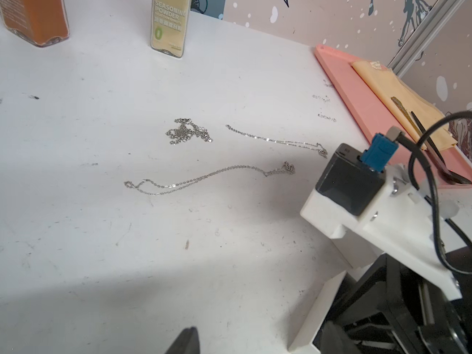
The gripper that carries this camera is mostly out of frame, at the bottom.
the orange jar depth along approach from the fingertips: 0.22 metres
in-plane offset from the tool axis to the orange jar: left by 0.22 metres; up by 0.14 metres
